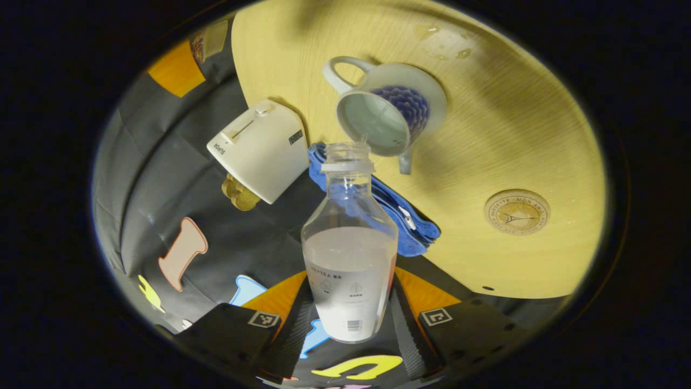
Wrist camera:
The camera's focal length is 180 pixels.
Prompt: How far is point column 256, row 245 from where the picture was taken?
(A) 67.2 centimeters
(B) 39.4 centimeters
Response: B

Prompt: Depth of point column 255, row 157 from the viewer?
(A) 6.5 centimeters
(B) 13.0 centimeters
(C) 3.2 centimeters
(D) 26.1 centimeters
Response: D

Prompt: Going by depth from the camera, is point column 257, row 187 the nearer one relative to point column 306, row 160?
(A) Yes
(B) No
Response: A

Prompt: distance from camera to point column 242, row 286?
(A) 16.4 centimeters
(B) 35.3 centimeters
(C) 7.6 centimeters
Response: B

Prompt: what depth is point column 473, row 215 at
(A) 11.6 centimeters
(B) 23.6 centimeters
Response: B

